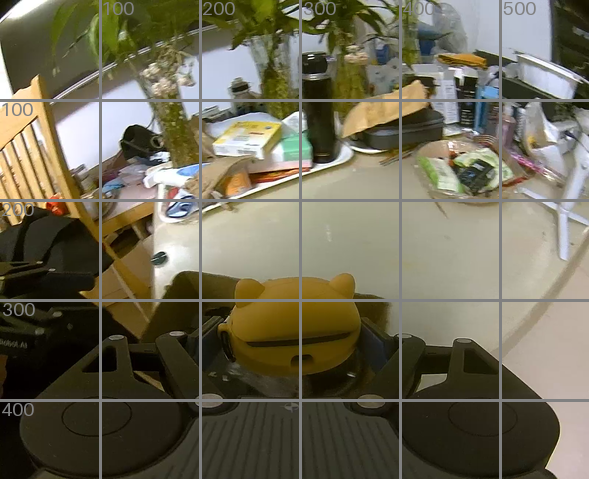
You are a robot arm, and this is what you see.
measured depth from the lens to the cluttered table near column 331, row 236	42.2 centimeters
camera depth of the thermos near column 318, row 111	49.3 centimeters
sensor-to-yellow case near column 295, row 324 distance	10.5 centimeters
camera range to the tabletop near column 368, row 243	40.0 centimeters
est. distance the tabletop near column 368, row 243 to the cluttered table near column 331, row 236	5.8 centimeters
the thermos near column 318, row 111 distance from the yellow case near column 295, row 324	50.2 centimeters
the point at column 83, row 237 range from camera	53.6 centimeters
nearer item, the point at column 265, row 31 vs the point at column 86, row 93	The point at column 265, row 31
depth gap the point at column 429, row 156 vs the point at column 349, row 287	40.3 centimeters
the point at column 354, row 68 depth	59.4 centimeters
